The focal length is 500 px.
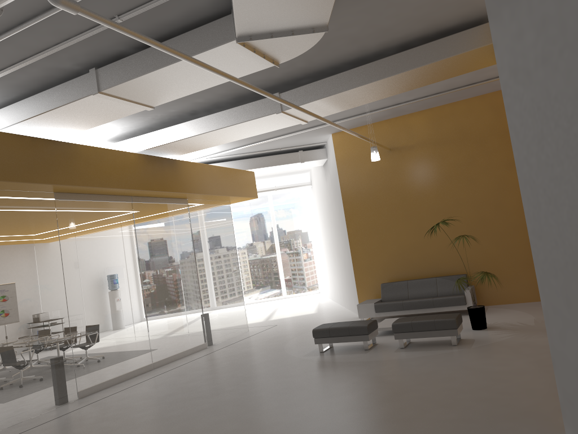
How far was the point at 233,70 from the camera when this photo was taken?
20.6 feet

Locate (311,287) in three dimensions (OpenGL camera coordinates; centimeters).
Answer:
(92, -284, -2005)

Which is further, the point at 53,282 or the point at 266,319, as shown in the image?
the point at 266,319

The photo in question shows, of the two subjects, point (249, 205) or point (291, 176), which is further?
point (249, 205)

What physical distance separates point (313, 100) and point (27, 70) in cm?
396

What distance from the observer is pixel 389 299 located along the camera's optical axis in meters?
11.2

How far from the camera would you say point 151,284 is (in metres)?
9.67

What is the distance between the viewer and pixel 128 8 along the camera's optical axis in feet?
17.0

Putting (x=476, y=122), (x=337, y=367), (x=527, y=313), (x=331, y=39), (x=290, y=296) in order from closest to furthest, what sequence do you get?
(x=331, y=39), (x=337, y=367), (x=527, y=313), (x=476, y=122), (x=290, y=296)

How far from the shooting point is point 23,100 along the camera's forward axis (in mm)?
6922

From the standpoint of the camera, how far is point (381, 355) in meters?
7.68

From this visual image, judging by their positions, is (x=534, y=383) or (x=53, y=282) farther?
(x=53, y=282)

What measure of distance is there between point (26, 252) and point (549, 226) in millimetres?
6925

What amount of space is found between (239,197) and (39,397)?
6.36 meters

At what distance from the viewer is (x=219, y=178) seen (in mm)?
11513

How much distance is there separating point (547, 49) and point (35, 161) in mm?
6658

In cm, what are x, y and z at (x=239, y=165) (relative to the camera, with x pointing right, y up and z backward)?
(-133, 137, -1332)

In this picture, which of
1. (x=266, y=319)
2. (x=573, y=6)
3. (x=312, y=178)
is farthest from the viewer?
(x=312, y=178)

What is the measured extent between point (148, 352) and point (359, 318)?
447 centimetres

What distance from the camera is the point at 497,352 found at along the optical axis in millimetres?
6781

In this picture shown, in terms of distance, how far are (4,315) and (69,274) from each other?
48.5 inches

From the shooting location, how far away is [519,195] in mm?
10491

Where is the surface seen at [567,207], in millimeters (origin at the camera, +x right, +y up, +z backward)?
(1970, 70, -3539)
